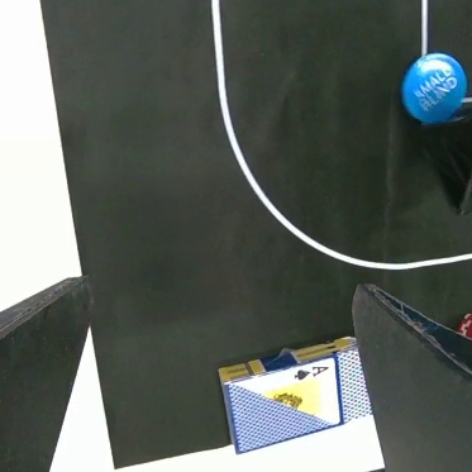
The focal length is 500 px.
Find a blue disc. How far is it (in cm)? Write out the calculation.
Location: (434, 84)
Edge pixels: (407, 74), (461, 102)
Span in the image = sqrt((461 - 407)**2 + (102 - 74)**2) = 61 px
Physical span ~ 4.4 cm
Depth = focal length * physical span / span in the image = 500 * 4.4 / 61 = 36.1 cm
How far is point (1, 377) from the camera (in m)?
0.10
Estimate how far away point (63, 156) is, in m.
0.32
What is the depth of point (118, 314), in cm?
35.6
